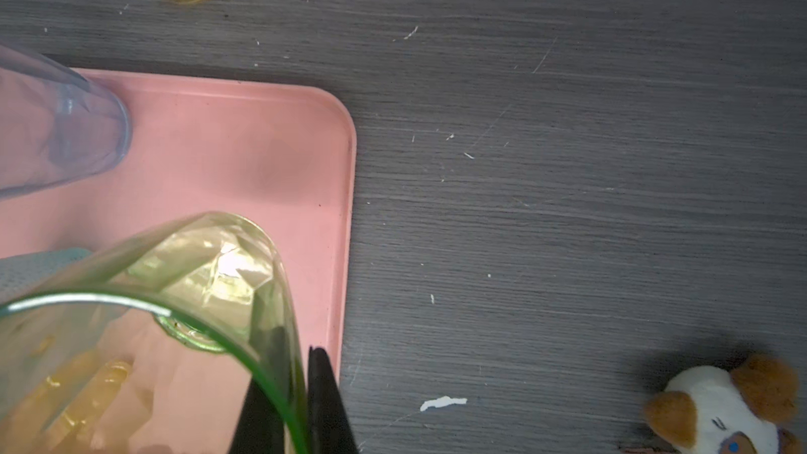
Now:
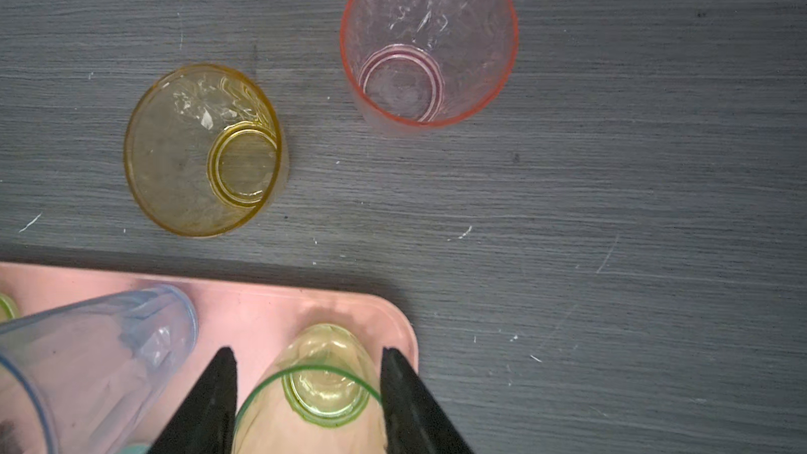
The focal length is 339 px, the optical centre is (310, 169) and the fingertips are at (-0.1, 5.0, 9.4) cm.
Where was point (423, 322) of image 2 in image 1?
[364, 123]
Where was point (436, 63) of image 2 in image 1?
out of view
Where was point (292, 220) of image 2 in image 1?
[233, 19]
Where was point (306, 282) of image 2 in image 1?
[245, 77]
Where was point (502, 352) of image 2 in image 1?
[438, 150]
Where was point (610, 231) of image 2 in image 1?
[550, 31]
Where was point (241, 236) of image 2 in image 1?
[178, 35]
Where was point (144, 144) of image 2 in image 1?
out of view
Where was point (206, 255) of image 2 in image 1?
[140, 56]
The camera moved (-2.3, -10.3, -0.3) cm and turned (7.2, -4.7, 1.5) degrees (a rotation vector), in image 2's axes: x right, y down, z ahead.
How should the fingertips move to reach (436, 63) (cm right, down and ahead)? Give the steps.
Match in image 1: out of view, so can't triangulate
Depth ≈ 24.4 cm
Right of the camera ≈ 9.1 cm
Down from the camera ≈ -7.2 cm
Offset = (right, down, depth) − fingertips = (9.1, -7.2, 24.4) − (-0.1, 5.0, 9.4) = (9.2, -12.2, 15.0) cm
Between the fingers? no
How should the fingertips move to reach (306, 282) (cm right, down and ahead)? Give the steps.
Match in image 1: (245, 77)
Lens distortion: small, but non-square pixels can throw off triangulation
Depth ≈ 25.1 cm
Right of the camera ≈ -0.3 cm
Down from the camera ≈ 7.8 cm
Offset = (right, down, depth) − fingertips = (-0.3, 7.8, 25.1) − (-0.1, 5.0, 9.4) = (-0.2, 2.8, 15.7) cm
Between the fingers? no
